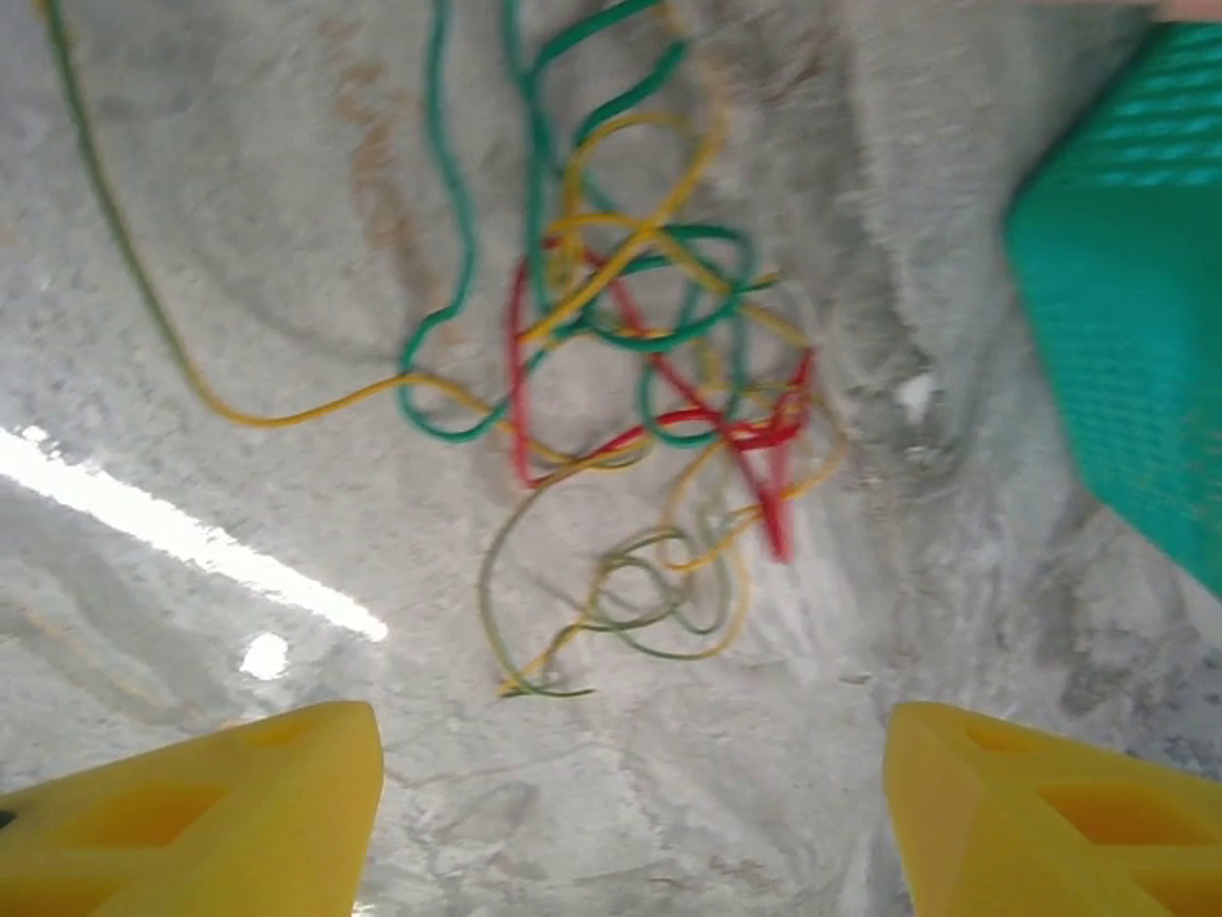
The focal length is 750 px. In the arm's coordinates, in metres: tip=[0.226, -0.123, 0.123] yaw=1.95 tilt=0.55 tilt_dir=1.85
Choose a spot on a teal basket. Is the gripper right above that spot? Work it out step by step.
Teal basket: at (1114, 237)
Going straight down, the gripper lands at: (378, 409)
Offset right in the image ~ 0.209 m
Offset up in the image ~ 0.027 m
Image right, in the arm's axes = (cos(yaw), sin(yaw)) = (cos(1.95), sin(1.95)) = (-0.370, 0.929)
Image up, in the arm's axes = (-sin(yaw), cos(yaw)) = (-0.929, -0.370)
Move = offset right * image right + offset up * image up = 0.209 * (-0.370, 0.929) + 0.027 * (-0.929, -0.370) = (-0.102, 0.184) m
Goal = tip + move = (0.226, -0.123) + (-0.102, 0.184) = (0.124, 0.061) m
Length of the move = sqrt((-0.102)**2 + 0.184**2) = 0.210 m
Lined up (within 0.02 m)? 0.210 >= 0.02, so no
